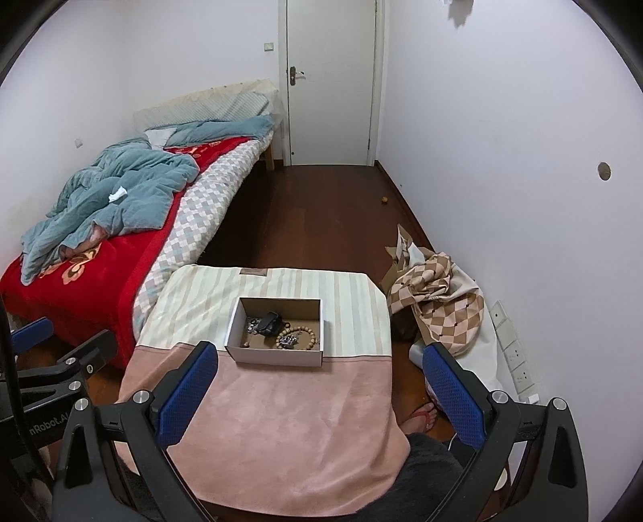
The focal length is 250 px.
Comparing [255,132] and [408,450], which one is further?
[255,132]

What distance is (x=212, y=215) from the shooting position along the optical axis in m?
0.87

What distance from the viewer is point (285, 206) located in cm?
176.6

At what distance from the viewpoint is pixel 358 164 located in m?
2.37

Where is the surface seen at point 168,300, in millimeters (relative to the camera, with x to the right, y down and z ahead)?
(-398, 73, 561)

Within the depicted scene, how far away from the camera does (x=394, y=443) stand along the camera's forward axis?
0.37 metres

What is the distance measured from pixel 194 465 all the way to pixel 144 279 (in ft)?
1.62

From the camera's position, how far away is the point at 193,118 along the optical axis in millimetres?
1763

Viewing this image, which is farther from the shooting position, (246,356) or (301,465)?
(246,356)

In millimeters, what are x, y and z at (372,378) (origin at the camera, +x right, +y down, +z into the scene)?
(102, 206, 444)

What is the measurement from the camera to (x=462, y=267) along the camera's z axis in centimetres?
100.5

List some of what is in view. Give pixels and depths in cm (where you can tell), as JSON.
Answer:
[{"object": "cloth-covered table", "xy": [281, 422], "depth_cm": 38.1}, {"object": "checked bag", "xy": [438, 305], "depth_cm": 86.3}, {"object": "wooden bead bracelet", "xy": [299, 329]}, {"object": "white cardboard box", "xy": [277, 356], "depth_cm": 43.2}, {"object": "bed", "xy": [100, 241]}, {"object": "closed white door", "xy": [330, 80], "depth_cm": 172.3}]

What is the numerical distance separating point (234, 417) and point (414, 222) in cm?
152.6

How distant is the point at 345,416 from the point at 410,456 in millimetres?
157

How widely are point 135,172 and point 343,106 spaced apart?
6.045 ft

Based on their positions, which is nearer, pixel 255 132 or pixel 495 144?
pixel 495 144

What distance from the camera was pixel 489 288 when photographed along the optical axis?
802mm

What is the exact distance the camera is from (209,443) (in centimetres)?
33.6
